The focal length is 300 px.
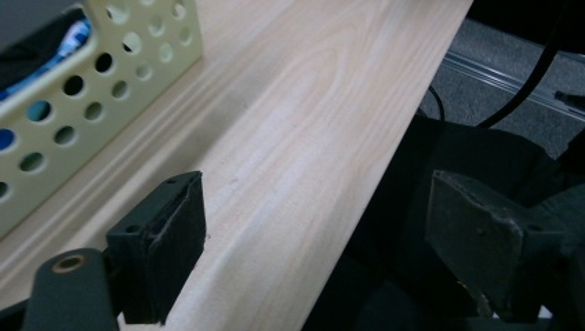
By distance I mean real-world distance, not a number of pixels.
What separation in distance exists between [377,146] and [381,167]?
0.012 metres

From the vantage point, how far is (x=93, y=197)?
134 millimetres

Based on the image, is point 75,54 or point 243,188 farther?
point 243,188

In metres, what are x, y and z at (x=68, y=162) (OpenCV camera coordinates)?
(-0.097, -0.002, 0.129)

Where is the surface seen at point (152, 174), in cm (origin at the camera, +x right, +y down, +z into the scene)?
(-6.6, 0.4, 14.1)

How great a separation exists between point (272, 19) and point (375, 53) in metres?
0.072

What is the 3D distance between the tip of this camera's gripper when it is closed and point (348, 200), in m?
0.034

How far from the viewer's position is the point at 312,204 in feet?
0.457

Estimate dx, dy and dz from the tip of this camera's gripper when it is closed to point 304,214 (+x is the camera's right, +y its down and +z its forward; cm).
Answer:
(-0.4, 1.5, 2.3)

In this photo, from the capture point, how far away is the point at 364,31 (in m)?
0.202

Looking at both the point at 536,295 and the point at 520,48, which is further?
the point at 520,48

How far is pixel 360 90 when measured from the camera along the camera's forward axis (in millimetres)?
176

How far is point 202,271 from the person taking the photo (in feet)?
0.401

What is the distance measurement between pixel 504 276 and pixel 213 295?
0.322ft

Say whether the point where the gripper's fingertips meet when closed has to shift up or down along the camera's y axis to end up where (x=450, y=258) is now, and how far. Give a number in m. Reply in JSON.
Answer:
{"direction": "down", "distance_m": 0.019}

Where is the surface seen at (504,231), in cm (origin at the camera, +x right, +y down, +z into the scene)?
(4.6, 1.4, 6.4)

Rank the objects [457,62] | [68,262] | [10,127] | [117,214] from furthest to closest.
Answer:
1. [457,62]
2. [117,214]
3. [10,127]
4. [68,262]

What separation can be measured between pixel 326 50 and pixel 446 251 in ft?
0.477

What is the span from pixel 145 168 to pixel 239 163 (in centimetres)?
4.4

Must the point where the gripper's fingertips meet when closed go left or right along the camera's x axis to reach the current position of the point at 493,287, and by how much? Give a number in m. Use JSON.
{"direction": "right", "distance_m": 0.036}

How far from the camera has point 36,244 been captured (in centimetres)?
12.2

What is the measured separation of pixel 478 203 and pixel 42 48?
18.2cm

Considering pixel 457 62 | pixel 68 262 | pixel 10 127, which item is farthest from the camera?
pixel 457 62

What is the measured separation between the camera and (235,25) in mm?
195

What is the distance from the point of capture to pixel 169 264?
0.236 ft

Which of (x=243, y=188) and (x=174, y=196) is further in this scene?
(x=243, y=188)

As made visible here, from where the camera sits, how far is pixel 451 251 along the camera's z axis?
0.272 ft
